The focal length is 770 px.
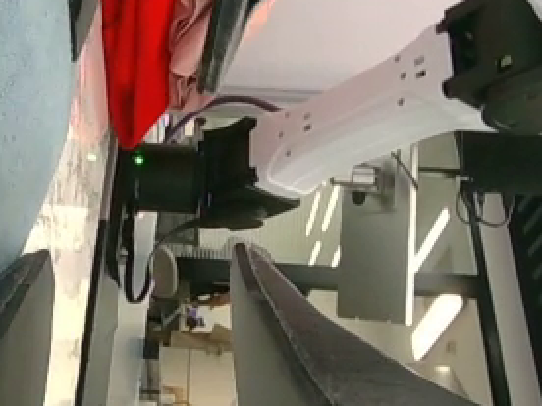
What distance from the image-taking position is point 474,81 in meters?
0.484

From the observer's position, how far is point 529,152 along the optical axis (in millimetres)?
1248

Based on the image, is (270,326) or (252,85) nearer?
(270,326)

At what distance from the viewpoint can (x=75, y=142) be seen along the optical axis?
1.438ft

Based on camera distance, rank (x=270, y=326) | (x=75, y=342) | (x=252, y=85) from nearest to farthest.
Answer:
1. (x=270, y=326)
2. (x=75, y=342)
3. (x=252, y=85)

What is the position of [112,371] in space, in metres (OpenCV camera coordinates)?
(-0.145, 0.154, 0.698)

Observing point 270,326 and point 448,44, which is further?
point 448,44

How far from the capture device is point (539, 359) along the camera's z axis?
4401 millimetres

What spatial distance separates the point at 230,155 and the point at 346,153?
0.375ft

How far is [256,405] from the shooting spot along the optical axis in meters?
0.111

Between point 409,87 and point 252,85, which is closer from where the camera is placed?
point 409,87

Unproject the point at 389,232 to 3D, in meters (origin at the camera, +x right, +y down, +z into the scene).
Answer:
(0.181, 0.045, 1.259)

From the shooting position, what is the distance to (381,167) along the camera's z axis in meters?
1.276

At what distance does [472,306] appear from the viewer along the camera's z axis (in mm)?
4761

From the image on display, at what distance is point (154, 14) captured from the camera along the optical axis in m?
0.515

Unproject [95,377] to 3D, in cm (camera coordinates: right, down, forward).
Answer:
(-13.3, 13.2, 57.5)

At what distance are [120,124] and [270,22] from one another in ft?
1.322

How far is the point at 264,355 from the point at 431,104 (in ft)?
1.421

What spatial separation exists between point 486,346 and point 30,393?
15.383 feet

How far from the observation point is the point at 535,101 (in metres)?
0.471

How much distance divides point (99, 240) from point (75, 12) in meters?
0.430

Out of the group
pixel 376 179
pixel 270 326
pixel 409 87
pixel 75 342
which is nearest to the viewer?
pixel 270 326

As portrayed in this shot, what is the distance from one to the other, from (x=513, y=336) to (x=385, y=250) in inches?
137.91
